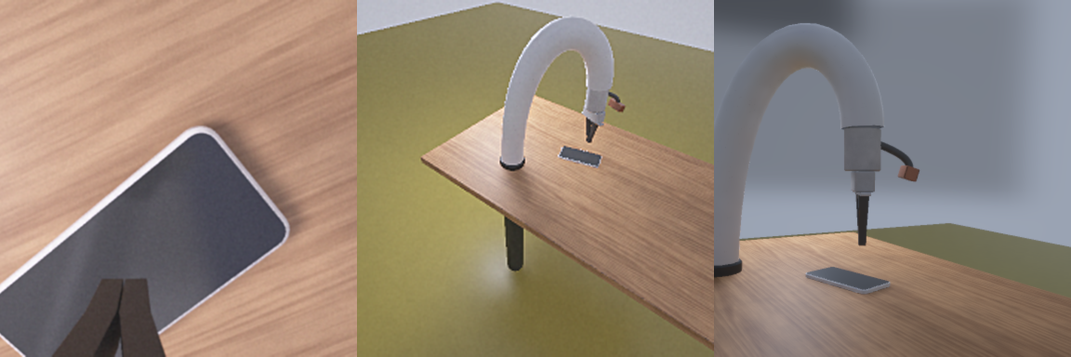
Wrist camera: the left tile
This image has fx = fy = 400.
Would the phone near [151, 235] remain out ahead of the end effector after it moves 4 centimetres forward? Yes
